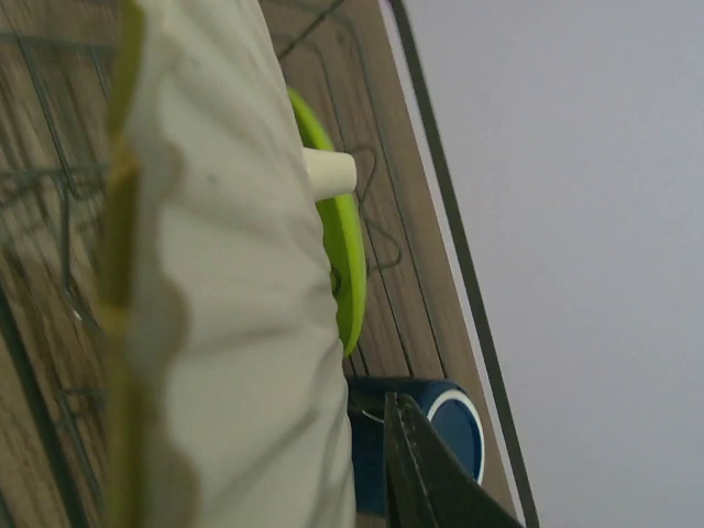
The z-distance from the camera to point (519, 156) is 16.9 inches.
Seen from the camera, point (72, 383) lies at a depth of 8.1 inches.
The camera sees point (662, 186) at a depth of 14.2 inches.
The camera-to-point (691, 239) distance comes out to 14.1 inches.
